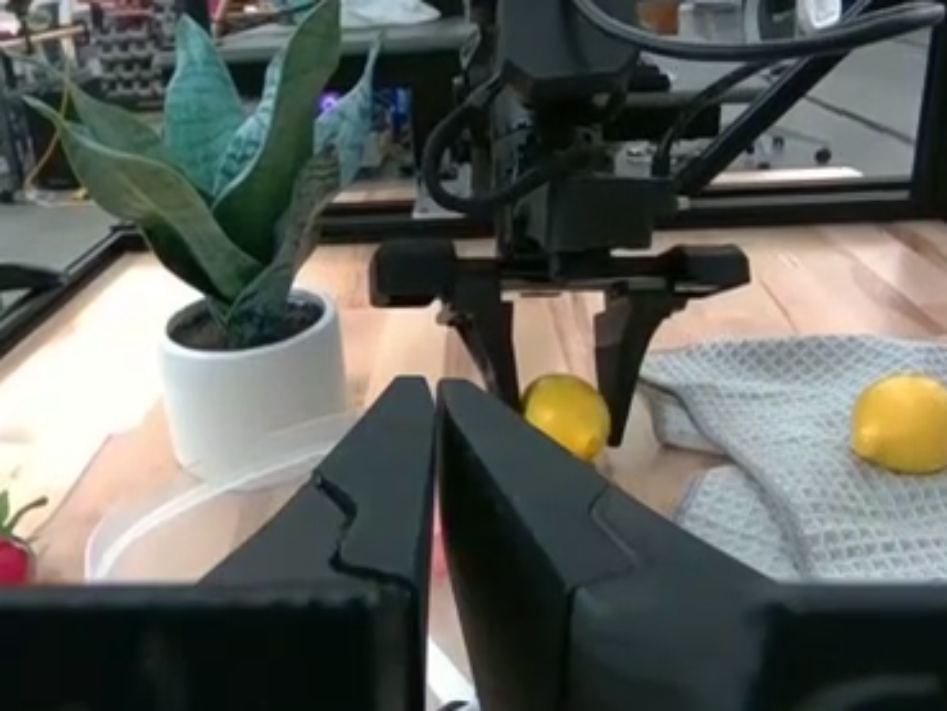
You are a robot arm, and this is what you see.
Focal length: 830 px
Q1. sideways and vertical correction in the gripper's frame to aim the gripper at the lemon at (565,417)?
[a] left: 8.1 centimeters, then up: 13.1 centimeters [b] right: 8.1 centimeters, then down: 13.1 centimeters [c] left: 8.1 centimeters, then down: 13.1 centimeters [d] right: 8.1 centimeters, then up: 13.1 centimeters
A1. b

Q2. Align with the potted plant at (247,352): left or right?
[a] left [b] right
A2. a

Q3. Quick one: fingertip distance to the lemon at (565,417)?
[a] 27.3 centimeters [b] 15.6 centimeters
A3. a

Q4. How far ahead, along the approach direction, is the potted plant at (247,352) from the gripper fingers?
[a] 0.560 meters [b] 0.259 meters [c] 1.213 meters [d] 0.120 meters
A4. b

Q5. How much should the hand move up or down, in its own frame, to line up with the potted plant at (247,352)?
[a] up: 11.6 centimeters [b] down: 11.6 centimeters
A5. b

